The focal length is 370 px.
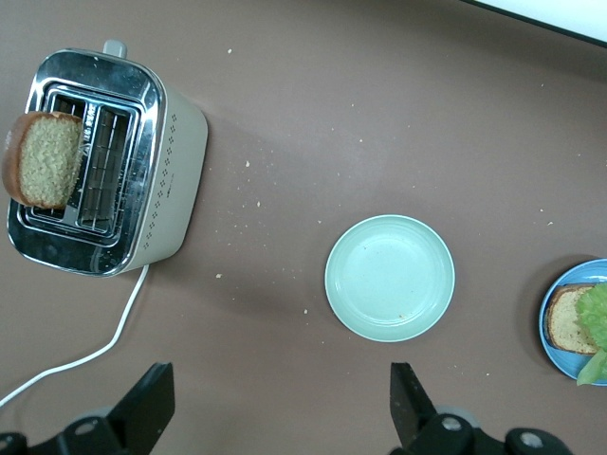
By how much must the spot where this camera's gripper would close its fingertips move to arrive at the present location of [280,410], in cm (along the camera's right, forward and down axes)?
(-3.3, 44.2, 23.5)

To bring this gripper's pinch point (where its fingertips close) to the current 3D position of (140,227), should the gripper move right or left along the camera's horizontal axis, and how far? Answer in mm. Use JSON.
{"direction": "left", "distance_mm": 180}

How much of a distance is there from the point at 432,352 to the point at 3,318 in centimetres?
71.5

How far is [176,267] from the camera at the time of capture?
59.7cm

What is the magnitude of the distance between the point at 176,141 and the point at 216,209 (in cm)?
15.7

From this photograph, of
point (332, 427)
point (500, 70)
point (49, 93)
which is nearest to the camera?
point (49, 93)

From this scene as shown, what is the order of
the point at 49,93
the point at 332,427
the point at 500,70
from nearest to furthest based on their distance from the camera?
the point at 49,93
the point at 500,70
the point at 332,427

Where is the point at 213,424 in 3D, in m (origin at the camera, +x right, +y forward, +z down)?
(-0.155, 0.612, 0.323)

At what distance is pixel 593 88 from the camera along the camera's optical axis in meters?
0.56

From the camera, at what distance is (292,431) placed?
608 mm

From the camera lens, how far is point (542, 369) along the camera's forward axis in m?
0.59

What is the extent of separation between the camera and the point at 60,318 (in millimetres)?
608

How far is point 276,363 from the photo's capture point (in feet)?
1.98

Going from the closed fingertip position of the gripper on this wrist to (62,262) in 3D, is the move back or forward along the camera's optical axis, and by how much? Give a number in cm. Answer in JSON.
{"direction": "forward", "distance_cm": 25.1}

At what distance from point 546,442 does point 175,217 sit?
0.49 m

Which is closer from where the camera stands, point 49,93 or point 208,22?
point 49,93

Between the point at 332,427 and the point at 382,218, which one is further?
the point at 332,427

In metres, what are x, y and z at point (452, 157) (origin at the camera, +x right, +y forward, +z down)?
(0.229, 0.573, -0.116)

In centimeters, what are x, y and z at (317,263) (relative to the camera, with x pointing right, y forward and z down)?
(1.7, 59.0, 5.0)

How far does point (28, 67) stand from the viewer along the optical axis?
583mm

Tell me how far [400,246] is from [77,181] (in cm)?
44.6

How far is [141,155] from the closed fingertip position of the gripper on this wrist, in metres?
0.33

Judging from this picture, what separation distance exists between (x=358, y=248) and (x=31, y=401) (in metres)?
0.61

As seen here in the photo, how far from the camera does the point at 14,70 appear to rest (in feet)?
1.92

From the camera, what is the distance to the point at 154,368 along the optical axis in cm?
14.5

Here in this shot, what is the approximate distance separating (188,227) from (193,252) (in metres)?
0.04

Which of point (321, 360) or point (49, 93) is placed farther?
point (321, 360)
